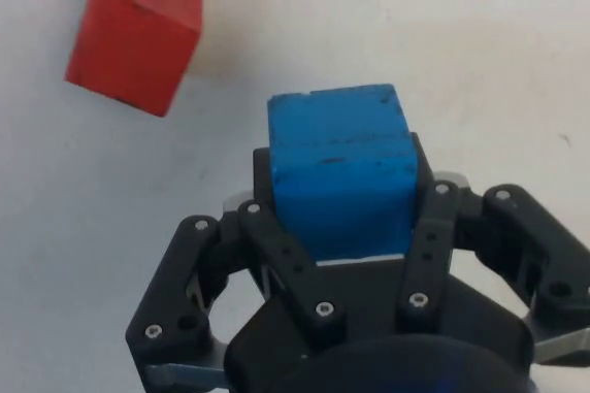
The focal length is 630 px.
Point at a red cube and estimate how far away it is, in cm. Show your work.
Pixel: (135, 50)
Opposite edges: (81, 23), (189, 61)
Apparent span = √((189 − 81)² + (61 − 23)²) = 114 px
True span ≈ 4.8 cm
Depth = focal length × true span ÷ apparent span = 630 × 4.8 ÷ 114 = 26.5 cm
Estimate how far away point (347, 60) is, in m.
0.347
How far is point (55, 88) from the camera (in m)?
0.348
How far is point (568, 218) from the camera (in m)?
0.444
